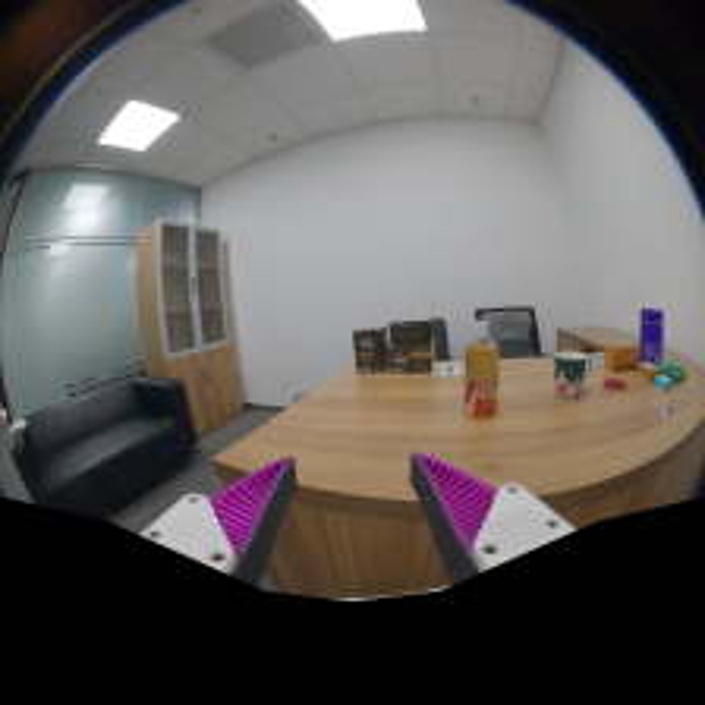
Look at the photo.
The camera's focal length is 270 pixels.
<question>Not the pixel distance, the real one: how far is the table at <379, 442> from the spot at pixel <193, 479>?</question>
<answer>Approximately 153 cm.</answer>
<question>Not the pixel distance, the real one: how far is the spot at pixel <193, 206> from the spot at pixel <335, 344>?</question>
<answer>Approximately 211 cm.</answer>
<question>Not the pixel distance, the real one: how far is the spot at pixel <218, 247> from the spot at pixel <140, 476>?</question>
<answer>Approximately 199 cm.</answer>
